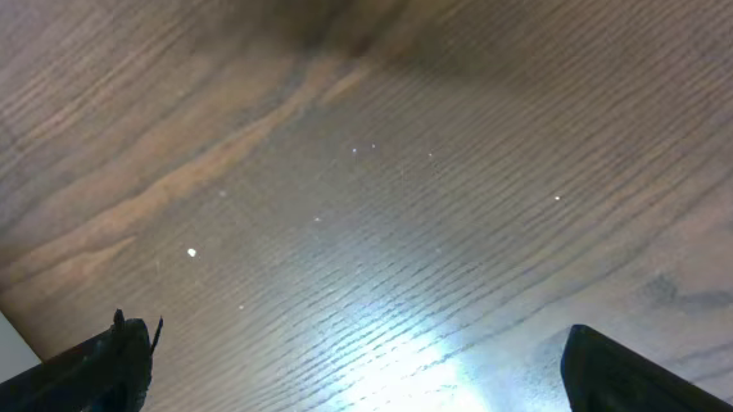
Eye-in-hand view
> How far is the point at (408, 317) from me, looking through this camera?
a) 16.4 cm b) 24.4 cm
b) 24.4 cm
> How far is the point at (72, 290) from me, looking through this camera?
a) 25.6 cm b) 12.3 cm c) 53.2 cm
a) 25.6 cm
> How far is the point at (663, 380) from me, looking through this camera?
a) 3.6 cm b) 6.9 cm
b) 6.9 cm
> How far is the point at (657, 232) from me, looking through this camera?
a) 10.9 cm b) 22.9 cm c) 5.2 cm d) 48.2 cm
b) 22.9 cm
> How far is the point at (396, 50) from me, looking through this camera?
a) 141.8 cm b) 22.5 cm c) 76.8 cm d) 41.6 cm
b) 22.5 cm
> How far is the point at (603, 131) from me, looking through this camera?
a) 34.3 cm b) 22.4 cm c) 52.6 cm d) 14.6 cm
b) 22.4 cm
